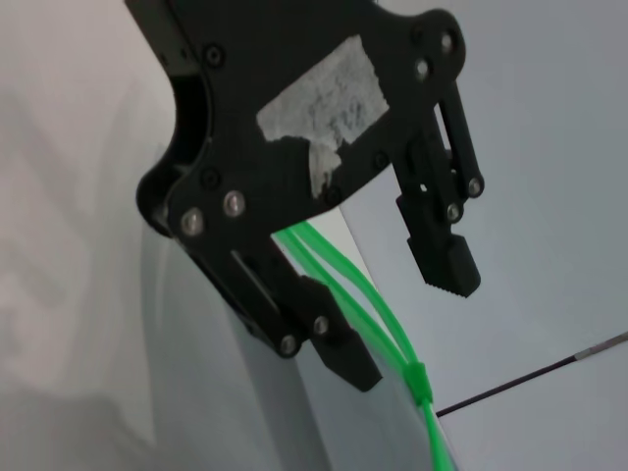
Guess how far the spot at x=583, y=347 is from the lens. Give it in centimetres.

40.9 centimetres

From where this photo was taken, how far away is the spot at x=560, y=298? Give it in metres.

0.416 metres

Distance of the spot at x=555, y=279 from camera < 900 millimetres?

yes

